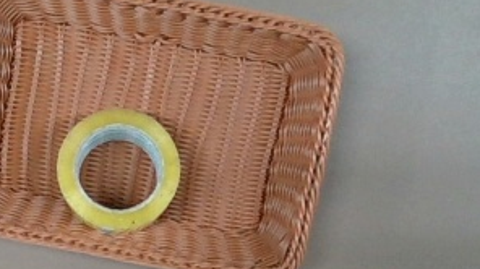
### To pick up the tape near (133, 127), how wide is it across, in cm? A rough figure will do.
Around 10 cm, I'd say.

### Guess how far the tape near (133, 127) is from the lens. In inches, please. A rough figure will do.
Looks like 21 in.

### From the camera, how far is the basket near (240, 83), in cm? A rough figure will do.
About 57 cm.

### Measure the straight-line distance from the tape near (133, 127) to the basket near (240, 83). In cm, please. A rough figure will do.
11 cm

